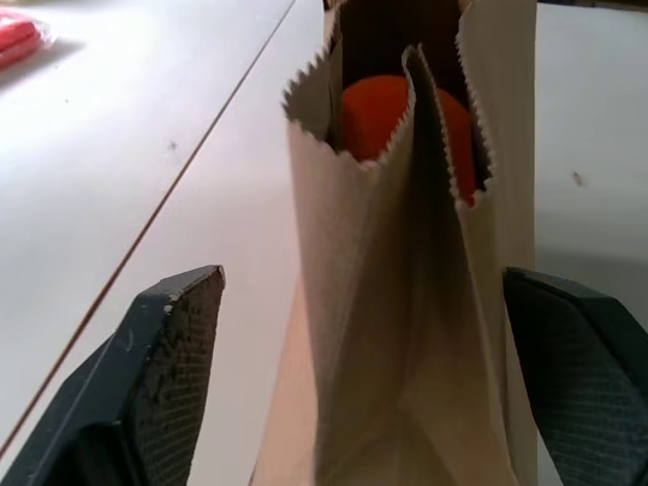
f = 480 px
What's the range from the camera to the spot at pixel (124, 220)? Roughly 0.248 m.
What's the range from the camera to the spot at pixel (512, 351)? Roughly 0.089 m.
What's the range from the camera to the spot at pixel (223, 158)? Roughly 0.289 m.
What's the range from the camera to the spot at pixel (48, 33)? Roughly 0.392 m.
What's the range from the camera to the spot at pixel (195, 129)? Roughly 0.308 m.
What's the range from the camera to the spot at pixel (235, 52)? Roughly 0.389 m.
